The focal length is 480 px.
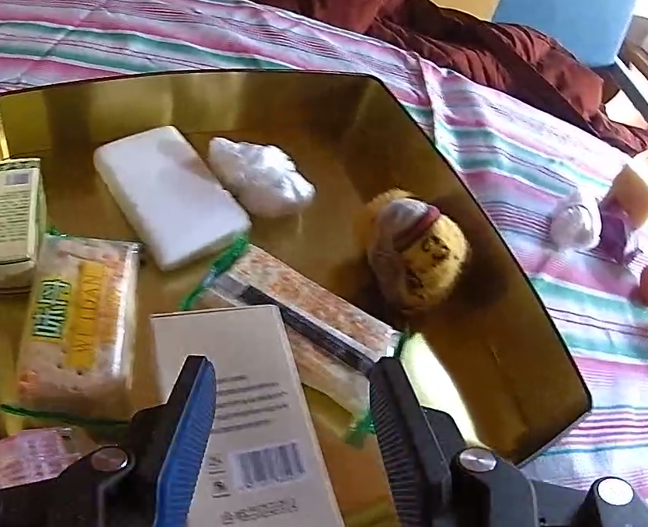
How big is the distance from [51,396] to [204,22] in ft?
1.279

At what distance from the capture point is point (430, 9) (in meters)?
0.616

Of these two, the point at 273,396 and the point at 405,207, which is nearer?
the point at 273,396

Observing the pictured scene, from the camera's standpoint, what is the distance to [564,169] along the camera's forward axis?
467 millimetres

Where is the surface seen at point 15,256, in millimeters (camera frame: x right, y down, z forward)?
(-147, -2, 194)

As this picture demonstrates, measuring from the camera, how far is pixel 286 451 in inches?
6.08

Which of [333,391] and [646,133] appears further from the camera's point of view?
[646,133]

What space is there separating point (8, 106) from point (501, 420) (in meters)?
0.352

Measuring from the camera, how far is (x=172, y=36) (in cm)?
40.0

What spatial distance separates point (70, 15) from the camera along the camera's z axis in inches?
15.14

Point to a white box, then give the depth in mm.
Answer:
[249, 430], 156 mm

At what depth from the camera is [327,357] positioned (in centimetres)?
21.6

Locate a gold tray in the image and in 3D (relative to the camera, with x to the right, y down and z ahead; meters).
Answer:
(499, 320), at (0.106, 0.035, 0.274)

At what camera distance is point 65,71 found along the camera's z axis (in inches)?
13.04

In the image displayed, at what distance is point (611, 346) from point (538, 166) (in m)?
0.205

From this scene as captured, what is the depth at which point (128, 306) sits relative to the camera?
21.4cm

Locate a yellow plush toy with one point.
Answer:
[416, 251]

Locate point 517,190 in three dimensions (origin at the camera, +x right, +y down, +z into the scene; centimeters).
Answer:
(17.4, -6.4, 40.1)

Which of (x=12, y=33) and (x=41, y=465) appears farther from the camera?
(x=12, y=33)

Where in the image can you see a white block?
(171, 197)

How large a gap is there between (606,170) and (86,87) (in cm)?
56.7
